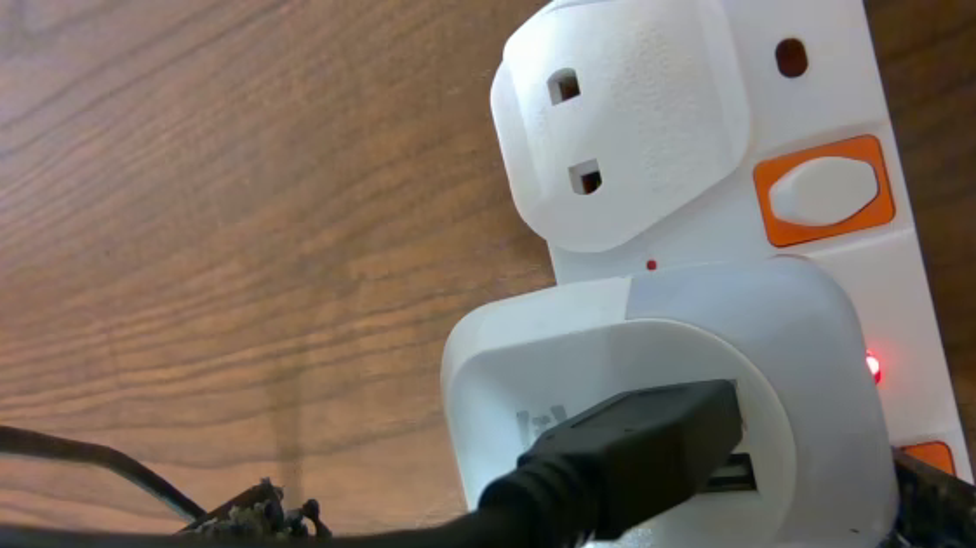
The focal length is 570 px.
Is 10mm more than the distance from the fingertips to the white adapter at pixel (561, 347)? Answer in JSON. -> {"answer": false}
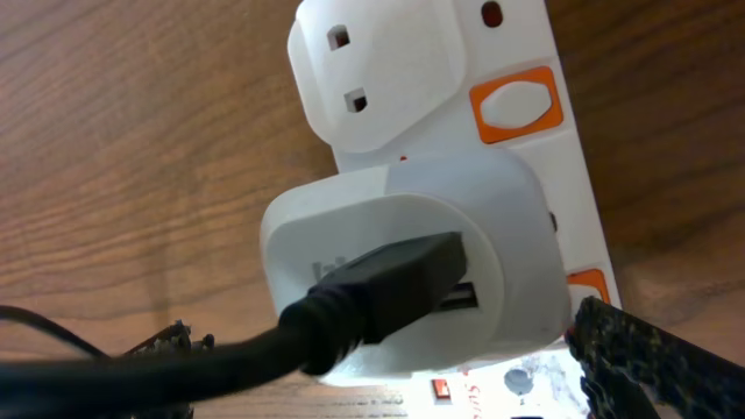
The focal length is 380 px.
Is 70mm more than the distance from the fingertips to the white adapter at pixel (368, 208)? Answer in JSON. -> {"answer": true}
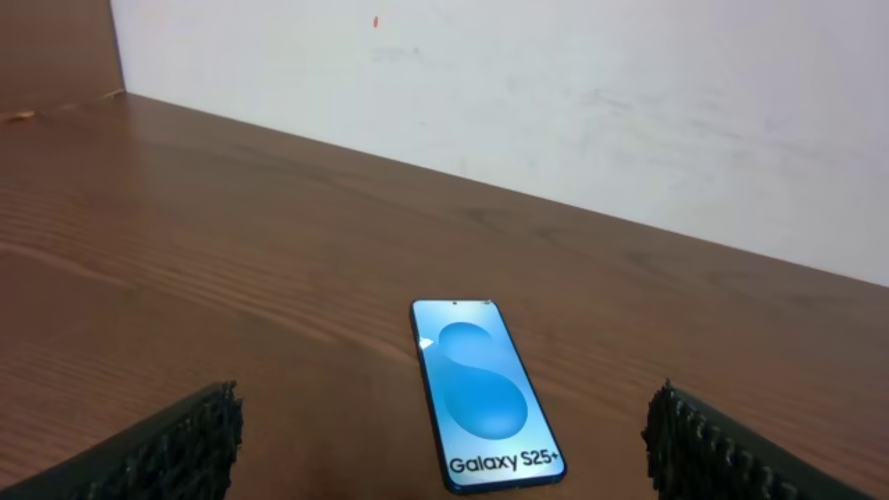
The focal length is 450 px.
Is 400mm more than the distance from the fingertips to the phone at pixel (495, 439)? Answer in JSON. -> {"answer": true}
